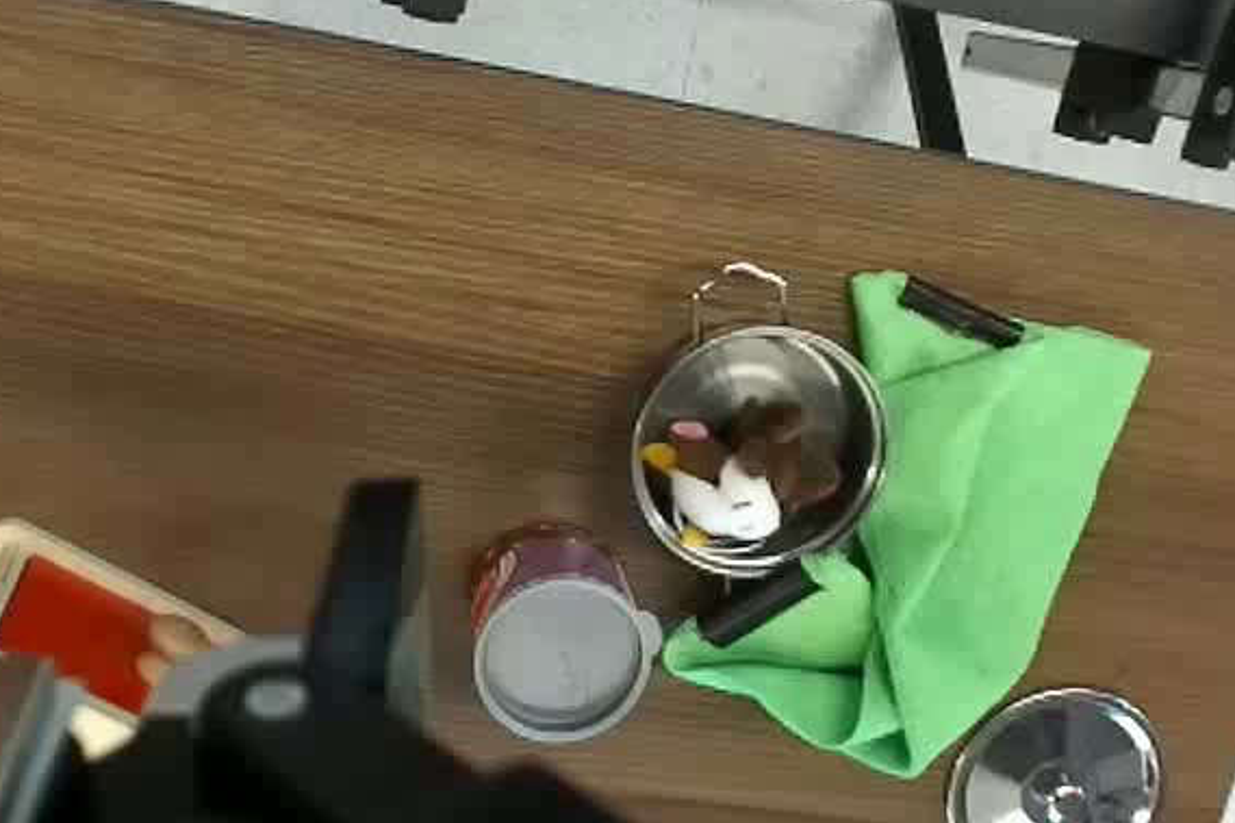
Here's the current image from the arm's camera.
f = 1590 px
**Question:** Compared with panning right, does panning the camera left carry less or more chance of the metal lid at (1055, 784) blocking the middle of the view?
**Answer:** less

**Question:** If a robot sorting these two by position mixed up its rule and ordered them right-to-left instead of left-to-right, which comes first, the can at (567, 650) or the metal lid at (1055, 784)?
**Answer:** the metal lid

